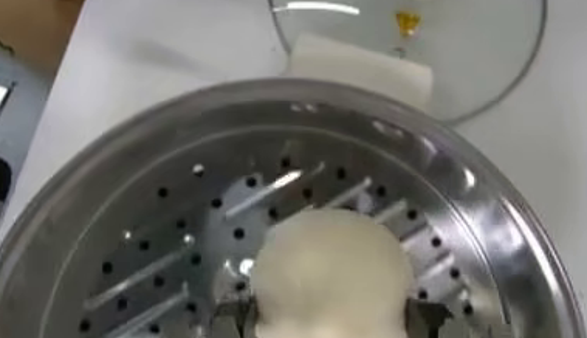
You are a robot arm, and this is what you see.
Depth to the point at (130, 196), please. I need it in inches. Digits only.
12.1
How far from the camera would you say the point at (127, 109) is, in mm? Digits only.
478
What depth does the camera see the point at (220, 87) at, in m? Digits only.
0.254
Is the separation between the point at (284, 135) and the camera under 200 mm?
No
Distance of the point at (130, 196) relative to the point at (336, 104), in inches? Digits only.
5.4
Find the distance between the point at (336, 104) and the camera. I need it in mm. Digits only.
258
